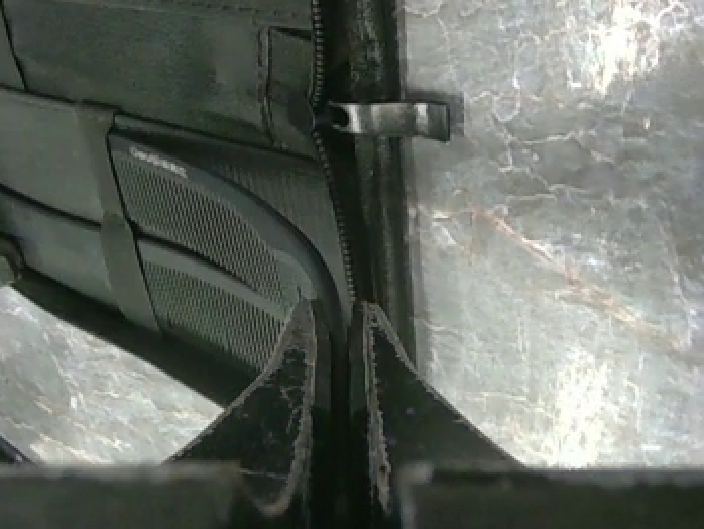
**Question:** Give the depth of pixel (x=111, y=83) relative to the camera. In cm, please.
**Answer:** about 22.5 cm

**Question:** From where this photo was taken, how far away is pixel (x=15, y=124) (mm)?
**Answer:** about 273 mm

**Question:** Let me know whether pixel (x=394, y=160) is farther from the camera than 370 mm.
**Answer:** no

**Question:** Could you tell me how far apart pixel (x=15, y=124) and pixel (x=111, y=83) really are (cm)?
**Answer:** about 6.9 cm

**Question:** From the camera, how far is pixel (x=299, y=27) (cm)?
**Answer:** about 16.7 cm

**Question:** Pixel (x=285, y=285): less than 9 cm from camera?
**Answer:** no

